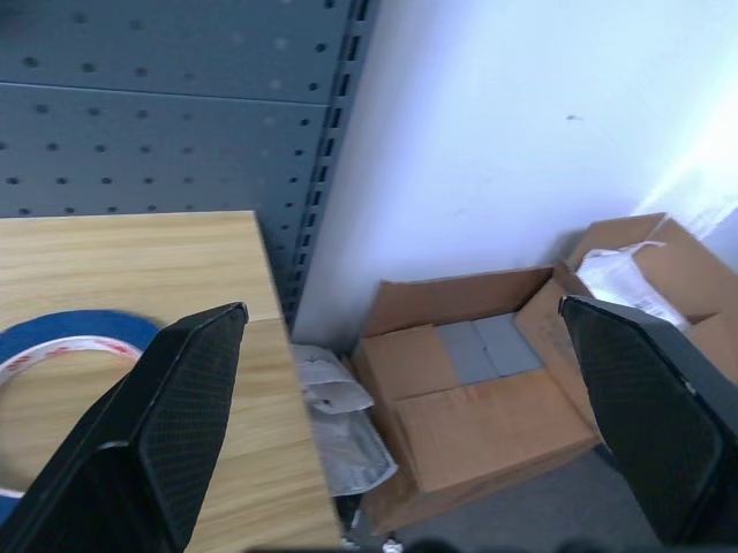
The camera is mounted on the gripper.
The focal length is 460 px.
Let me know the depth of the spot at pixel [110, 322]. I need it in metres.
0.27 m
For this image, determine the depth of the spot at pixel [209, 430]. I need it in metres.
0.08 m
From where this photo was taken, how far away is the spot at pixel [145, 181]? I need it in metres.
0.31 m
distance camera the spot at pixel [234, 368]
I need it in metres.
0.10 m
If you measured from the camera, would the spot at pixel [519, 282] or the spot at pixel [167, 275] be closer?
The spot at pixel [167, 275]
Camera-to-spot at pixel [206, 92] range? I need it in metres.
0.28 m
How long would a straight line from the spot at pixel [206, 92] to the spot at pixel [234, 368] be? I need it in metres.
0.24 m
